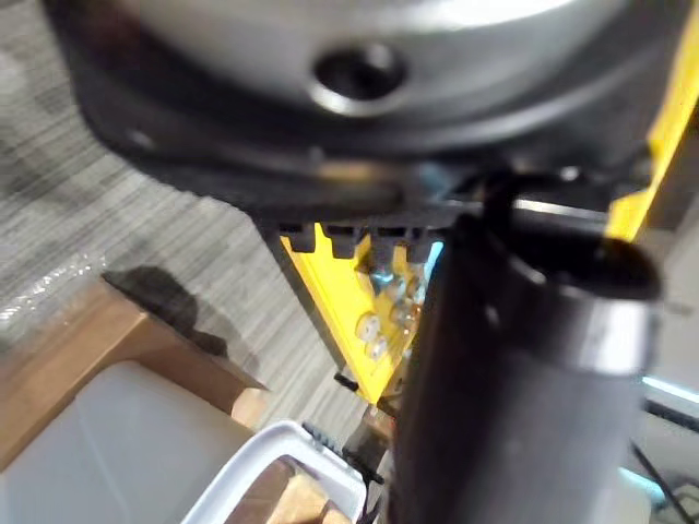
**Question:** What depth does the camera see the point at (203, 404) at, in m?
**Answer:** 0.409 metres

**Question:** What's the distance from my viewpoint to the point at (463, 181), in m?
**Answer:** 0.053 metres

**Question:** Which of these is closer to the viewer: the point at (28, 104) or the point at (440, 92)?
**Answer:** the point at (440, 92)

